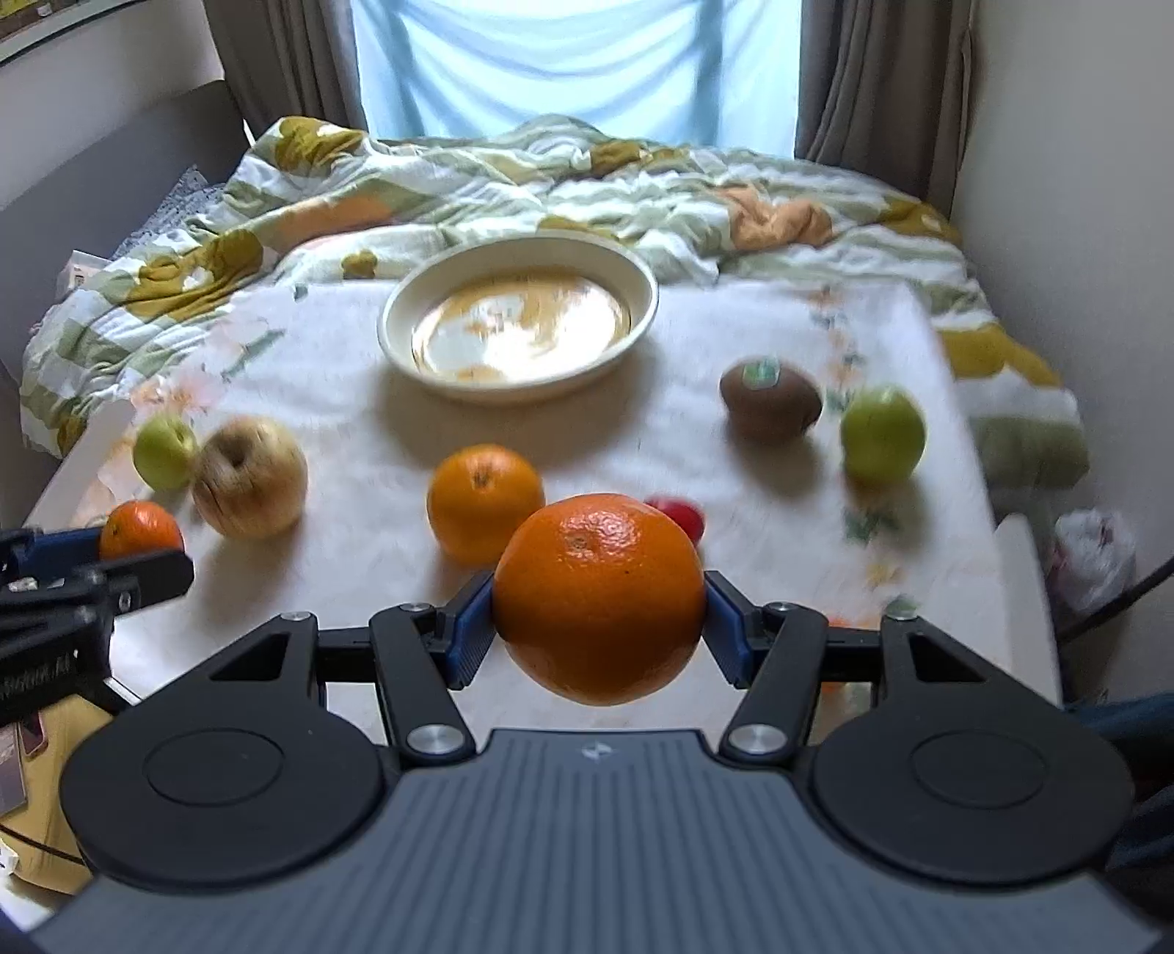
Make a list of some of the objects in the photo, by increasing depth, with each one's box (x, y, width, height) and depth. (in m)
1. yellow onion: [192, 416, 115, 123], 0.242 m
2. red radish: [644, 495, 61, 51], 0.255 m
3. green apple: [840, 386, 86, 98], 0.263 m
4. green apple: [132, 413, 68, 78], 0.280 m
5. white bowl: [377, 230, 281, 174], 0.408 m
6. floral blanket: [21, 116, 1066, 371], 0.875 m
7. gray curtain: [795, 0, 180, 215], 0.992 m
8. gray curtain: [204, 0, 162, 136], 1.054 m
9. blue curtain: [353, 0, 448, 156], 1.201 m

